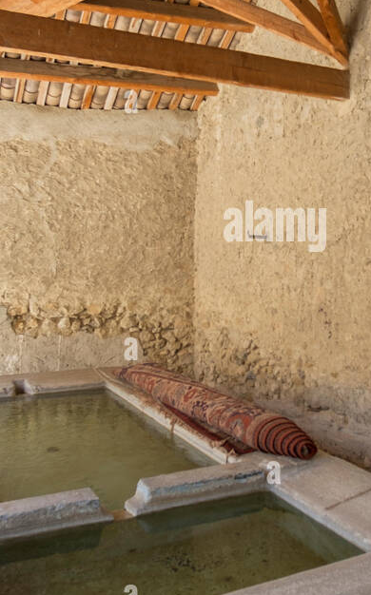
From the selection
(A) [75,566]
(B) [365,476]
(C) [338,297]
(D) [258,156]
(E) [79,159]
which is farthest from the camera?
(E) [79,159]

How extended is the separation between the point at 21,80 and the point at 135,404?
153 inches

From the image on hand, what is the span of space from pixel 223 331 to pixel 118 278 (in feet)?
4.74

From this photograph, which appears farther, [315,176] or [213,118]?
[213,118]

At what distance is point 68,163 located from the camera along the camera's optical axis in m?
7.53

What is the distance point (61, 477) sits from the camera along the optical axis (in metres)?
3.66

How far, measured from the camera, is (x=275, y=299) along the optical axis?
5907 mm

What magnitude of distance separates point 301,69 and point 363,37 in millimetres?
523

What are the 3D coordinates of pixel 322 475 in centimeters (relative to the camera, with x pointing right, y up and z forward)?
(65, -84, 326)

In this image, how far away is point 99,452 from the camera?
4.08m

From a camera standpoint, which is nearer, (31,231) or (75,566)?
(75,566)

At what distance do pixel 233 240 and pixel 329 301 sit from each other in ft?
6.30

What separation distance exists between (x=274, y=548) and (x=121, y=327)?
5225 millimetres

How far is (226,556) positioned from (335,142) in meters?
3.33

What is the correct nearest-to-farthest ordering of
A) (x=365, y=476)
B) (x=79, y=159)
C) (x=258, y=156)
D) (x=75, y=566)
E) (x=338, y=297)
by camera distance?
(x=75, y=566) → (x=365, y=476) → (x=338, y=297) → (x=258, y=156) → (x=79, y=159)

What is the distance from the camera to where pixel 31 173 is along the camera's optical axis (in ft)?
24.3

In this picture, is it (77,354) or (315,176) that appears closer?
(315,176)

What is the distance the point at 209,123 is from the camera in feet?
24.9

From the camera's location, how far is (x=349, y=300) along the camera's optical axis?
15.8ft

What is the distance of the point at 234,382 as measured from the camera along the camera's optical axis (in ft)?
22.0

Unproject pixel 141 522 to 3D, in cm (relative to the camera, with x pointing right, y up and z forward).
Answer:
(-17, -93, 298)

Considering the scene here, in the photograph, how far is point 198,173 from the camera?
26.0 ft

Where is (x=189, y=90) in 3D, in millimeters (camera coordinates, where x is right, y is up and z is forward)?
(54, 2093, 6952)
